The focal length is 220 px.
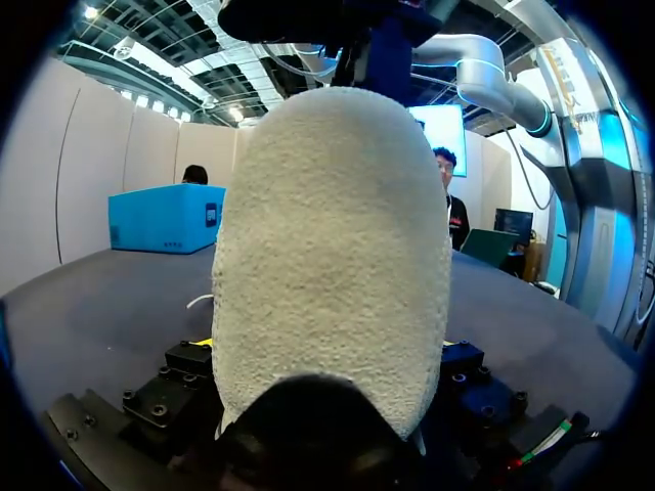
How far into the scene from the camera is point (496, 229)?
2.005m

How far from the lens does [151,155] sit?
1.499m

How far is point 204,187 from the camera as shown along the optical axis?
40.8 cm

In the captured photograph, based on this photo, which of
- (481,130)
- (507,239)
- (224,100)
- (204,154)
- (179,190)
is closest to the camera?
(179,190)

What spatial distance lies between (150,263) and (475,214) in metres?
2.737

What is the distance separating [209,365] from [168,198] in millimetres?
419

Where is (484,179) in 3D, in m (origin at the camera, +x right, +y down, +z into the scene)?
(1.910, -0.852, 1.986)

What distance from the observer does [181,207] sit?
1.148ft

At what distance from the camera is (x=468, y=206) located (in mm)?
2027

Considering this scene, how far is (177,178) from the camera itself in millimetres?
1986

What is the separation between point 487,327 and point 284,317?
8.25 inches

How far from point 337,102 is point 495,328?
0.226 metres

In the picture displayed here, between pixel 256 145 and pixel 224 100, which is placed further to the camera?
pixel 224 100

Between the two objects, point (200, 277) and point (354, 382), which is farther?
point (200, 277)

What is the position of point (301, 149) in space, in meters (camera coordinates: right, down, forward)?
(-0.006, -0.026, 0.051)

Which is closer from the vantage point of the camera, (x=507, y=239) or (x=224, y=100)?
(x=507, y=239)

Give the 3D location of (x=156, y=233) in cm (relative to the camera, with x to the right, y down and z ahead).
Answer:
(-36.3, -3.6, 35.9)

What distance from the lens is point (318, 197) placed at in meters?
0.051

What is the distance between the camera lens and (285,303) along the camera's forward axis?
4.8cm

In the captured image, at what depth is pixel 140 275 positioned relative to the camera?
0.777 feet

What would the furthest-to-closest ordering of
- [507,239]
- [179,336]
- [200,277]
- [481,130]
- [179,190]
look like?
[481,130] → [507,239] → [179,190] → [200,277] → [179,336]

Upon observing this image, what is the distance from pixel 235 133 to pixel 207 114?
10.886 feet

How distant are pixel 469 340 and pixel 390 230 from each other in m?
0.164
